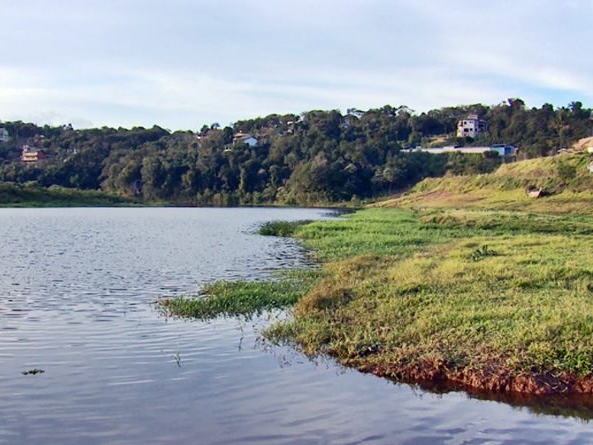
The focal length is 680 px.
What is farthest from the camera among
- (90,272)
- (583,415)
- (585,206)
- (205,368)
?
(585,206)

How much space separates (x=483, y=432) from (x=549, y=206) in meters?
60.6

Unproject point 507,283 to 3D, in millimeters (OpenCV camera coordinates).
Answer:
(5732, 1657, 18335)

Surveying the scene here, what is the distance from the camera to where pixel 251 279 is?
25.5 m

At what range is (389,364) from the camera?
1253cm

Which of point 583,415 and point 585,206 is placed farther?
point 585,206

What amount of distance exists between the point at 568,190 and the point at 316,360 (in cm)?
6506

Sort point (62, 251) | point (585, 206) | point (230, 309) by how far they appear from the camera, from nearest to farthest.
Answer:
1. point (230, 309)
2. point (62, 251)
3. point (585, 206)

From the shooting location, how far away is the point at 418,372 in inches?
477

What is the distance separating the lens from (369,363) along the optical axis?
42.1 ft

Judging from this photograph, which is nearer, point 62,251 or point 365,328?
point 365,328

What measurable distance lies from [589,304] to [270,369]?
7.24 m

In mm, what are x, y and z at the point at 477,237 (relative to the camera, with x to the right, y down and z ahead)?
(9734, 808, 36341)

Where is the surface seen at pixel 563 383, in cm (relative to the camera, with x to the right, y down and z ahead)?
(446, 269, 1124)

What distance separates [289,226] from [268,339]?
3808 cm

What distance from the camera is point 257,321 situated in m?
17.7

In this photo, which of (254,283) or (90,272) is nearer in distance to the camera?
(254,283)

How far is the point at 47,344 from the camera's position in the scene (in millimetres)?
15408

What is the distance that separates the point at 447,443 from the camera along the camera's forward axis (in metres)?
9.39

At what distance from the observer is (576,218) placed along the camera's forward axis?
167 feet

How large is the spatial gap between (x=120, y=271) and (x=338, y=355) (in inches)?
663

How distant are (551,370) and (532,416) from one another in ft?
4.70

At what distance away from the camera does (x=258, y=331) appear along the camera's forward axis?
16.4 m
